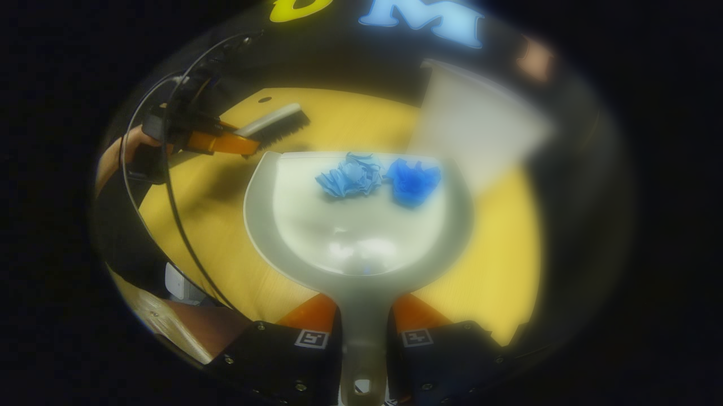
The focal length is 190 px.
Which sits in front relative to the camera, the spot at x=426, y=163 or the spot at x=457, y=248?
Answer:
The spot at x=457, y=248
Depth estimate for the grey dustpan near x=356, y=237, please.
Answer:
About 15.1 cm
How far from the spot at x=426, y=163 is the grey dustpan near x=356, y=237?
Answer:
About 10.8 cm
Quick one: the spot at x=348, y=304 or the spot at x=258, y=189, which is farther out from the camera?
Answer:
The spot at x=258, y=189
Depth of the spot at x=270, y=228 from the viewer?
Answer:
About 14.0 cm
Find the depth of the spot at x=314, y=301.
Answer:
About 10.8 cm
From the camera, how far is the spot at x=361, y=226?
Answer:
About 15.4 cm
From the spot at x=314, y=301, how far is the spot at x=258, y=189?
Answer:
About 10.9 cm
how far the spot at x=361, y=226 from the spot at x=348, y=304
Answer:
About 7.3 cm
